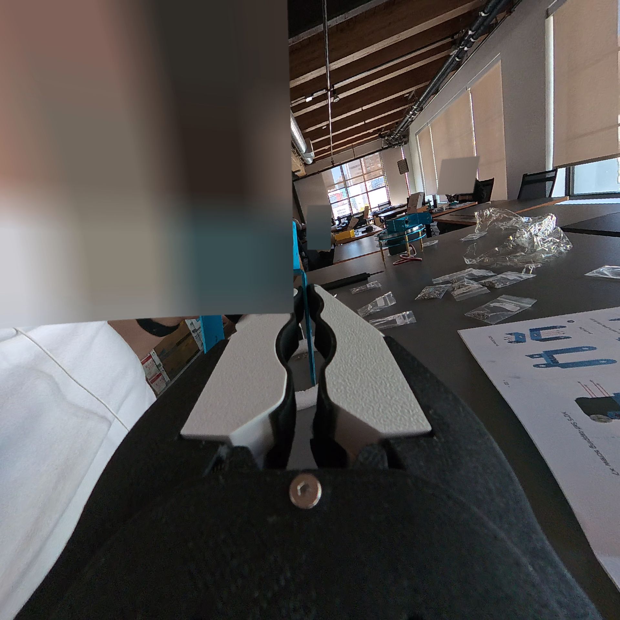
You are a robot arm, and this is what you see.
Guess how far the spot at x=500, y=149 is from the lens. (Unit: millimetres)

~4920 mm.

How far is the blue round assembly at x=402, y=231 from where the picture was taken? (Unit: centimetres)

~60.5 cm.

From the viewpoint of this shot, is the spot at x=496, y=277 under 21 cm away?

Nope.

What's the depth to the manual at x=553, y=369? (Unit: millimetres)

~197 mm.

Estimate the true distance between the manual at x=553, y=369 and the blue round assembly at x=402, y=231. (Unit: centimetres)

~46.8 cm.

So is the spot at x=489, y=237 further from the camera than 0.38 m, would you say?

Yep.

